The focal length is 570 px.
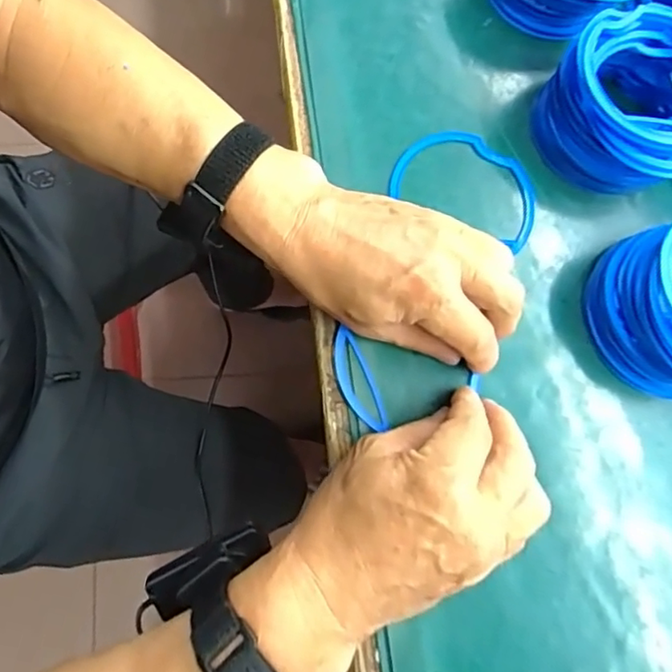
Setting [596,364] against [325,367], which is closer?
[325,367]

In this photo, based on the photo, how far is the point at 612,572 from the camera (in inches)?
14.70

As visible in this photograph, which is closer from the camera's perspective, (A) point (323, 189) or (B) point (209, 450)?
(A) point (323, 189)

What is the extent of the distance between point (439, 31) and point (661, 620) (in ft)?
1.240

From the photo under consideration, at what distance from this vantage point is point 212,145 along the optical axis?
0.290 meters

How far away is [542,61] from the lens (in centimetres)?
42.0

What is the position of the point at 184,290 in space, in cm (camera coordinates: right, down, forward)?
(-31.2, -9.5, 112.5)

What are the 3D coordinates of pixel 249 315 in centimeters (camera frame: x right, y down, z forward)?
(-17.0, -4.3, 108.4)

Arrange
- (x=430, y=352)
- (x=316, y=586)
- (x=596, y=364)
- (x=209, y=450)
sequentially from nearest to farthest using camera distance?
(x=316, y=586) < (x=430, y=352) < (x=596, y=364) < (x=209, y=450)

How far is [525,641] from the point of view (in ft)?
1.181

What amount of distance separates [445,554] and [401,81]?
0.947 feet

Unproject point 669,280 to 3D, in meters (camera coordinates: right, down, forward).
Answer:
(0.184, -0.037, 0.364)

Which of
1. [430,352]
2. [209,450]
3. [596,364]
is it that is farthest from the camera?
[209,450]

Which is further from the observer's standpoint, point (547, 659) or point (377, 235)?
point (547, 659)

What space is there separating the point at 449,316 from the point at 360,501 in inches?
3.94

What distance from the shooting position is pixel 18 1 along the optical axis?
0.249 m

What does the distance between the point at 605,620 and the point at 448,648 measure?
88 mm

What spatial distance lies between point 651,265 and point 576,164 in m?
0.077

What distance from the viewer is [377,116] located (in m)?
0.379

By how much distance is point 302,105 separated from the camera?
369 mm

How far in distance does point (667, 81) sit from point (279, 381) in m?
0.801

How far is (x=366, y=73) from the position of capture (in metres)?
0.379

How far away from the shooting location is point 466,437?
30.5 centimetres
